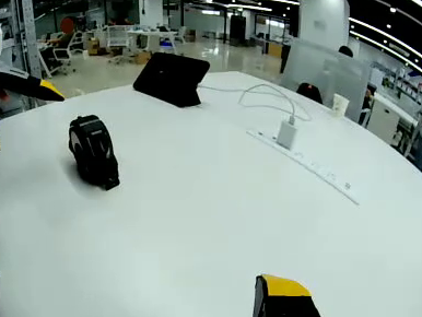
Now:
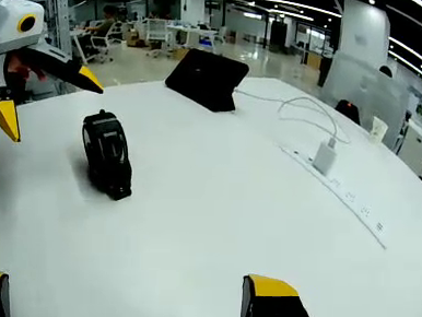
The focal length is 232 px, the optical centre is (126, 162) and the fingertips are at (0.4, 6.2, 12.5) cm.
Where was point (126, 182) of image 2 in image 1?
[114, 174]
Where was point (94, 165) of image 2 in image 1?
[84, 163]
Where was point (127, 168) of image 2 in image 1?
[113, 162]
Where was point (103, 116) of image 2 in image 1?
[87, 118]
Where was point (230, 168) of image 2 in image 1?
[202, 154]
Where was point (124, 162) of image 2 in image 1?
[110, 156]
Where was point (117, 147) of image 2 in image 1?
[104, 143]
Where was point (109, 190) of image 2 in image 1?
[101, 181]
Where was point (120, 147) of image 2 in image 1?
[107, 143]
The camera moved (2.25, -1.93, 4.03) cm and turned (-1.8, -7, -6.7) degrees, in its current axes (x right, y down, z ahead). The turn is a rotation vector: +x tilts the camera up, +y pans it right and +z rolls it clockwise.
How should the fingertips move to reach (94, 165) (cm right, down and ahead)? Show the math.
Match in image 1: (84, 163)
Lens distortion: small
Corrected for the turn = (84, 163) rotated by (1.8, 7, 6.7) degrees = (113, 153)
Disparity in x = 113 − 94 = 19 px
Pixels from centre = 113 − 126 = -13 px
Depth = (focal length × move right − pixels from centre × move ahead) ÷ disparity = (232 × 2.25 − (-13) × 4.03) ÷ 19 = (522 − (-52.39)) ÷ 19 = 574.39 ÷ 19 = 30.2 cm
Right of the camera = (x − centre x) × depth ÷ focal length = (94 − 126) × 30.2 ÷ 232 = -4.2 cm
Down from the camera = (y − centre y) × depth ÷ focal length = (165 − 162) × 30.2 ÷ 232 = 0.4 cm
Offset = (right, down, depth) − fingertips = (-4.2, 0.4, 30.2) − (0.4, 6.2, 12.5) = (-4.6, -5.8, 17.7) cm
Between the fingers? no
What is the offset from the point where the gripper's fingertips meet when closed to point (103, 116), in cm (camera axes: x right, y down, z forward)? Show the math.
Match in image 1: (87, 118)
Lens distortion: small
Corrected for the turn = (87, 118) rotated by (1.8, 7, 6.7) degrees = (121, 108)
Disparity in x = 121 − 103 = 18 px
Pixels from centre = 121 − 126 = -5 px
Depth = (focal length × move right − pixels from centre × move ahead) ÷ disparity = (232 × 2.25 − (-5) × 4.03) ÷ 18 = (522 − (-20.15)) ÷ 18 = 542.15 ÷ 18 = 30.1 cm
Right of the camera = (x − centre x) × depth ÷ focal length = (103 − 126) × 30.1 ÷ 232 = -3.0 cm
Down from the camera = (y − centre y) × depth ÷ focal length = (116 − 162) × 30.1 ÷ 232 = -6.0 cm
Offset = (right, down, depth) − fingertips = (-3.0, -6.0, 30.1) − (0.4, 6.2, 12.5) = (-3.4, -12.2, 17.6) cm
Between the fingers? no
